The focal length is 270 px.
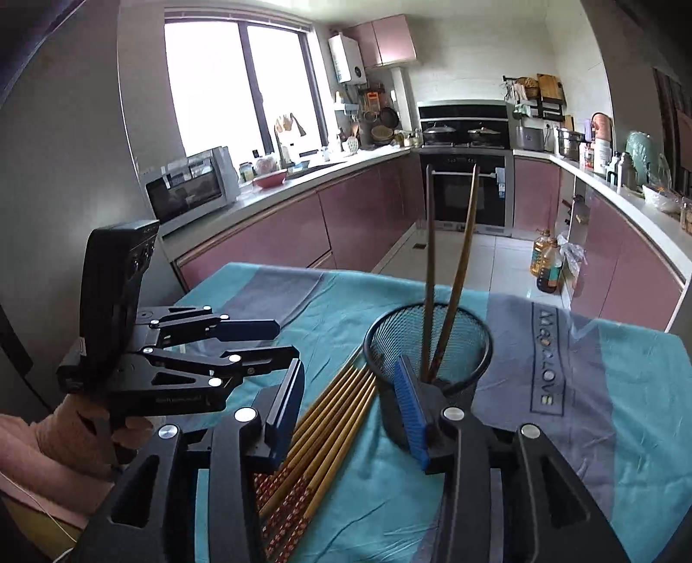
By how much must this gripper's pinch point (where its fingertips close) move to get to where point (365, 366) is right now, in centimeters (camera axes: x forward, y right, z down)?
(14.6, 1.7, 3.3)

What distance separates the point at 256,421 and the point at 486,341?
0.148m

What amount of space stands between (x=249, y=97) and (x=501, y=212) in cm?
213.6

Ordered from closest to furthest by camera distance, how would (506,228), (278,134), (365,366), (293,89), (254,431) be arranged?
(254,431), (365,366), (278,134), (293,89), (506,228)

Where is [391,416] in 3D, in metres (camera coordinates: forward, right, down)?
(0.188, 0.033, 0.089)

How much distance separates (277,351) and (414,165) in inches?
91.01

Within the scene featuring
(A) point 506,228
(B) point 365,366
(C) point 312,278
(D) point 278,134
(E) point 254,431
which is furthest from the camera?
(A) point 506,228

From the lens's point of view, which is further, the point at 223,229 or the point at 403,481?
the point at 223,229

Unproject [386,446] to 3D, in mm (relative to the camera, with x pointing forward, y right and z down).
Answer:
(200, 33, 124)

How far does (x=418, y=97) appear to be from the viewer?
203.8 cm

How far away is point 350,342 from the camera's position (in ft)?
1.037

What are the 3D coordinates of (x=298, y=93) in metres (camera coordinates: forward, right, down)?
(1.680, -0.411, -1.704)

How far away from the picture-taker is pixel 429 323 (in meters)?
0.190

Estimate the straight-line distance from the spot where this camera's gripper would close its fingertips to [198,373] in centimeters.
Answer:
8.6

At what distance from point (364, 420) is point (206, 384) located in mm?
155

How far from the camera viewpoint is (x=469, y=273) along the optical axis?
1.656m

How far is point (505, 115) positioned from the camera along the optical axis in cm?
163.5

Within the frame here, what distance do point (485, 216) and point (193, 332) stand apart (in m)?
2.351

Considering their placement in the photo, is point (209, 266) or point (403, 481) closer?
point (403, 481)

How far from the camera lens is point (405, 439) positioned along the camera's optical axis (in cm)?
19.0

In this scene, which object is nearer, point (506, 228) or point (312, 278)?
point (312, 278)

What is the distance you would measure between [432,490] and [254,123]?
197.8 centimetres

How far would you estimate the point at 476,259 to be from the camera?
5.848 feet

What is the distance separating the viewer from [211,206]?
0.847 m

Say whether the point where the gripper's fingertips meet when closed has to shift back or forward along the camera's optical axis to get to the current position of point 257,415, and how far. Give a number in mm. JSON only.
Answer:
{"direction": "back", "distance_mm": 58}

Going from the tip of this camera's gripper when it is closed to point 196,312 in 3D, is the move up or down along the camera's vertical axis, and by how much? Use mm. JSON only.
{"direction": "up", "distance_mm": 26}

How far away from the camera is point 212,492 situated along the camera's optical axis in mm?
42
